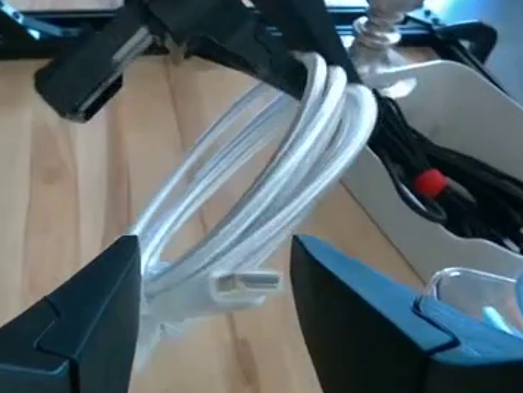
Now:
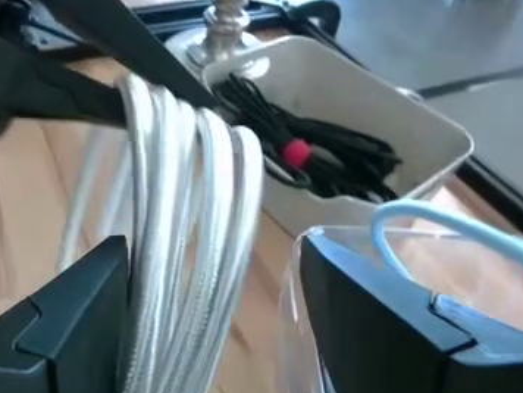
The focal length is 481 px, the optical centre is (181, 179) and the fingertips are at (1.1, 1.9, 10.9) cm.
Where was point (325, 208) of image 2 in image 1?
[462, 249]
